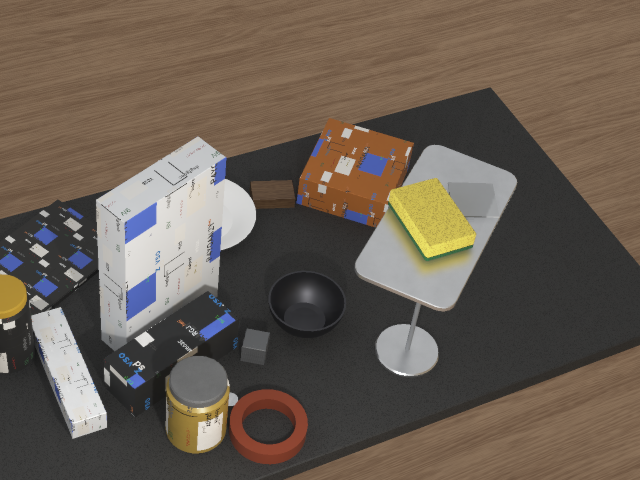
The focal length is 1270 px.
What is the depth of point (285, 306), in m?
1.939
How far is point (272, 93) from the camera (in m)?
3.577
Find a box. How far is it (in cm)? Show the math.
Position in the image: (68, 373)
Opposite edges: (49, 379), (85, 364)
Apparent span = sqrt((85 - 49)^2 + (379 - 364)^2) = 39 px
Physical span: about 5.4 cm
Distance from the camera = focal length * physical span / apparent span = 1270 * 5.4 / 39 = 175.8 cm
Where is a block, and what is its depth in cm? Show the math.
Position in the image: (255, 346)
Opposite edges: (252, 362), (258, 331)
Apparent span = sqrt((258 - 252)^2 + (362 - 331)^2) = 32 px
Physical span: about 4.7 cm
Distance from the camera = focal length * physical span / apparent span = 1270 * 4.7 / 32 = 186.5 cm
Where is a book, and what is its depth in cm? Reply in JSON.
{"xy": [51, 255], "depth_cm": 195.9}
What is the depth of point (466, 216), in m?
1.711
